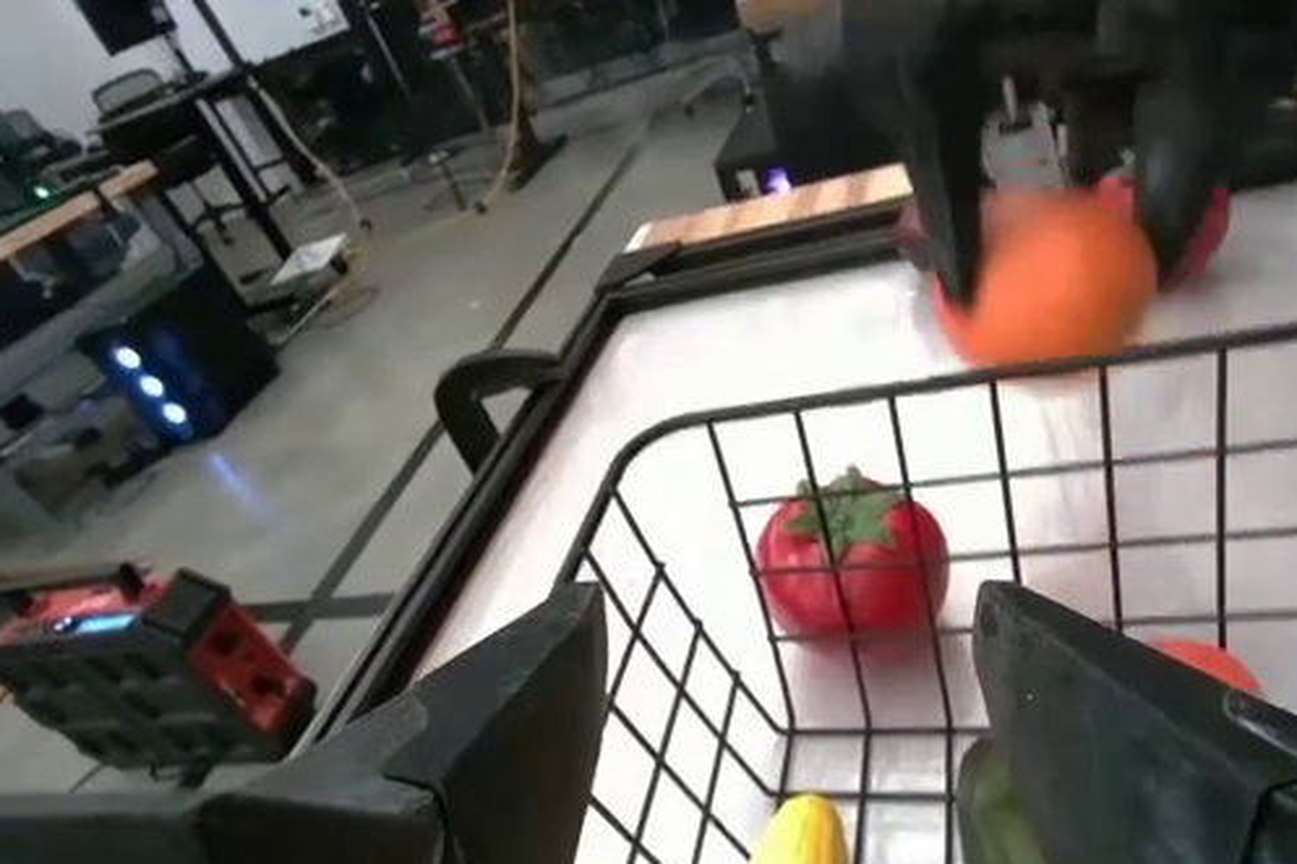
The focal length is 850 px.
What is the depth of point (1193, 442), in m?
0.359
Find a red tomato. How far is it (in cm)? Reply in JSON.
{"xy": [880, 525], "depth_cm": 29.3}
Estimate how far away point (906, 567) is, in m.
0.286
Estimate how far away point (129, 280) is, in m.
3.029
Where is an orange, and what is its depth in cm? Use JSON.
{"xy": [1066, 275], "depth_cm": 26.2}
